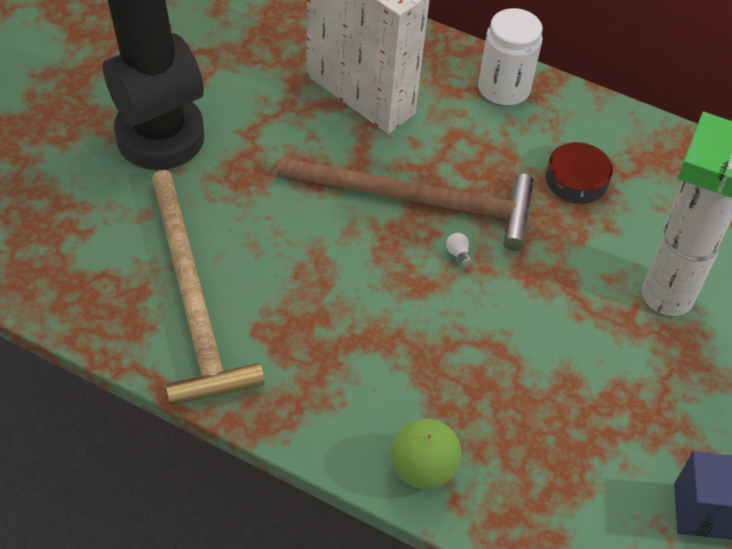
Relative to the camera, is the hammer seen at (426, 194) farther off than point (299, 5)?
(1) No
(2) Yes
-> (1) No
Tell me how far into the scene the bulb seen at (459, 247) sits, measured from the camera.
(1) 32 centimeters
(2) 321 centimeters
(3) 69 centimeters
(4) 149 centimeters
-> (4) 149 centimeters
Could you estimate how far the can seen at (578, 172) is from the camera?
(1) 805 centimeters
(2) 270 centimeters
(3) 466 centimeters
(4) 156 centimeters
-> (4) 156 centimeters
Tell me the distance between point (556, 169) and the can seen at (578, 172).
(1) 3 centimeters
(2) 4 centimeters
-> (1) 3 centimeters
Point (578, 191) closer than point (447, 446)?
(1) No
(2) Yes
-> (1) No
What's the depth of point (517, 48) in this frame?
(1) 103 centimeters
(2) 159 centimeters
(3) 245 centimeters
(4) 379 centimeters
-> (2) 159 centimeters
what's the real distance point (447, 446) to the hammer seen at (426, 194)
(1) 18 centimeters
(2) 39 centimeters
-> (2) 39 centimeters
